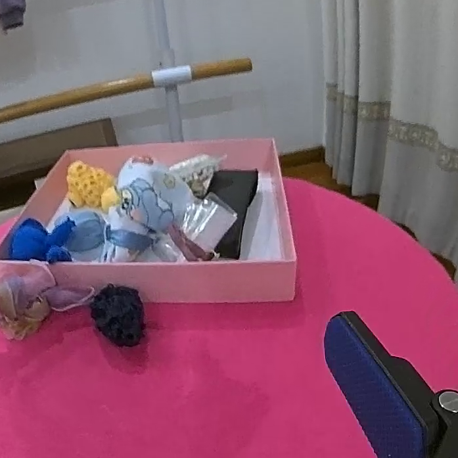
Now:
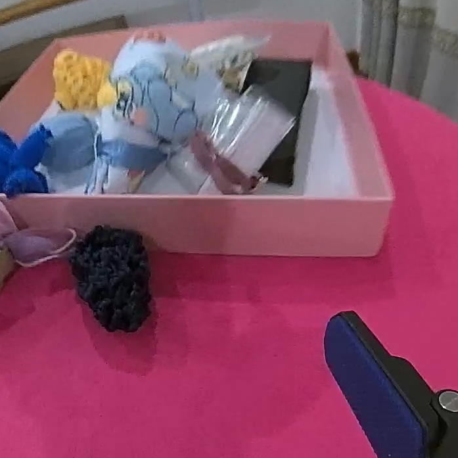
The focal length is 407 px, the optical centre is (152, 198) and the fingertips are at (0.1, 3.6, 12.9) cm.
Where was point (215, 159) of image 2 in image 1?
[185, 242]
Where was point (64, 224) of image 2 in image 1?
[85, 283]
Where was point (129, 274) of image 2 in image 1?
[132, 310]
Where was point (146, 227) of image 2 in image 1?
[141, 285]
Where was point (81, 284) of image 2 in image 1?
[98, 319]
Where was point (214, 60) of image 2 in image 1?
[186, 174]
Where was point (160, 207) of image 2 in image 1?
[150, 271]
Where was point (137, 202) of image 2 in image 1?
[135, 268]
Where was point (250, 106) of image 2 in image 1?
[209, 206]
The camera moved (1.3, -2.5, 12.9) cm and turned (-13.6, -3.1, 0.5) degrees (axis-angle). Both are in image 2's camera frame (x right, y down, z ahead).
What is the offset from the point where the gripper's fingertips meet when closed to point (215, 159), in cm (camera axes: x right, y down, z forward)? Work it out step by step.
Same point in image 1: (185, 242)
Lens distortion: too large to triangulate
Depth by eye ≈ 22.7 cm
Right of the camera = (x − centre x) × depth / focal length = (215 − 152) × 22.7 / 407 = 3.5 cm
Down from the camera = (y − centre y) × depth / focal length = (159 − 198) × 22.7 / 407 = -2.2 cm
From the fingertips = (right, down, depth) − fingertips = (3.5, -2.2, 22.7) − (0.1, 3.6, 12.9) = (3.4, -5.8, 9.8) cm
Between the fingers? no
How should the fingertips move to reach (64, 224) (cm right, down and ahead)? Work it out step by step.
Same point in image 1: (85, 283)
Lens distortion: small
Corrected for the turn = (85, 283) rotated by (13.6, 3.1, -0.5) degrees = (109, 185)
Disparity in x = 109 − 64 = 45 px
Pixels from centre = 109 − 152 = -43 px
Depth = (focal length × move right − pixels from centre × move ahead) / disparity = (407 × 1.3 − (-43) × 12.9) / 45 = (529.1 − (-554.7)) / 45 = 1083.8 / 45 = 24.1 cm
Right of the camera = (x − centre x) × depth / focal length = (64 − 152) × 24.1 / 407 = -5.2 cm
Down from the camera = (y − centre y) × depth / focal length = (224 − 198) × 24.1 / 407 = 1.5 cm
From the fingertips = (right, down, depth) − fingertips = (-5.2, 1.5, 24.1) − (0.1, 3.6, 12.9) = (-5.3, -2.1, 11.2) cm
Between the fingers? no
